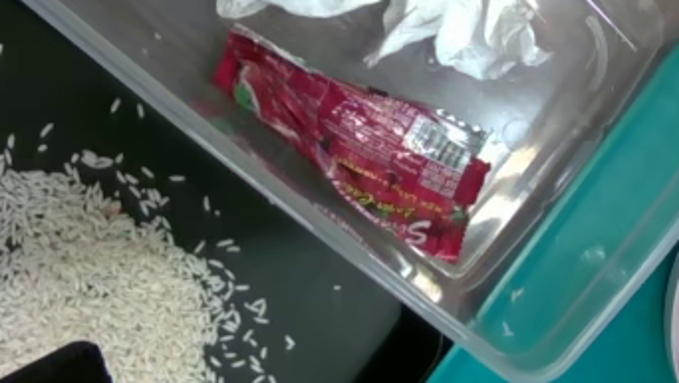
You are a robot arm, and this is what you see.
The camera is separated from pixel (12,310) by 31.0 centimeters.
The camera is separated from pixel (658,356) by 34.8 centimeters.
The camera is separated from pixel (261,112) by 28.8 centimeters.
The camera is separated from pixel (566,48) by 31.8 centimeters.
